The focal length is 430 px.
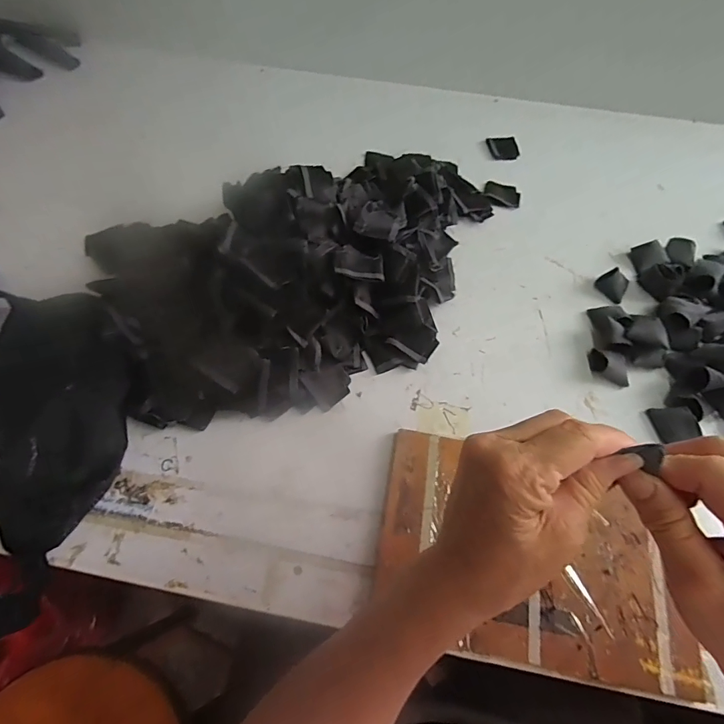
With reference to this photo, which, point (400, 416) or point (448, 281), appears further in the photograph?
point (448, 281)

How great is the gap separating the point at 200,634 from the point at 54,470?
0.863 m

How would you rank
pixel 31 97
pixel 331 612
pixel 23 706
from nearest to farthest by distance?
pixel 331 612 < pixel 23 706 < pixel 31 97

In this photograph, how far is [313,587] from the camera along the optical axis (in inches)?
15.08

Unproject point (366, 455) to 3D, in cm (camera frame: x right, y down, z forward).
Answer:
(0.4, 9.6, 44.2)

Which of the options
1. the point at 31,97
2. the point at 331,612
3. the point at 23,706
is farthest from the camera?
the point at 31,97

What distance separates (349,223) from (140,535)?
39.0 cm

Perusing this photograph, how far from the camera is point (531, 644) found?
357 millimetres

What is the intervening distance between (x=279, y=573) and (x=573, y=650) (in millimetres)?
257

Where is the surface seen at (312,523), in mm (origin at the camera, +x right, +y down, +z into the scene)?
(-47, 155, 411)

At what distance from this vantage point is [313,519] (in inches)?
16.24

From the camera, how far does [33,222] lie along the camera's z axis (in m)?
0.582

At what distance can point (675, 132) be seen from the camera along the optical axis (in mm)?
755

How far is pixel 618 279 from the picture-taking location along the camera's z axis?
557 millimetres

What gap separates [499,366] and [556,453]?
32.6 centimetres

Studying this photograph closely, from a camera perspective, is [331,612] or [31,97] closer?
[331,612]

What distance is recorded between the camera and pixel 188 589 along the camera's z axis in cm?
37.9

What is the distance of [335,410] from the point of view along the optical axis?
46.6 centimetres

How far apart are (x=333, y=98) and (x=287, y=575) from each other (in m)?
0.866

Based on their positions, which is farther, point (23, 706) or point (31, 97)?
point (31, 97)

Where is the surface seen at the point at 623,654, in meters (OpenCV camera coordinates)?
(0.216, 0.242, 0.355)

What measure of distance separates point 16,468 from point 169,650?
0.860 metres

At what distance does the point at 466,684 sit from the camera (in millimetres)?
401
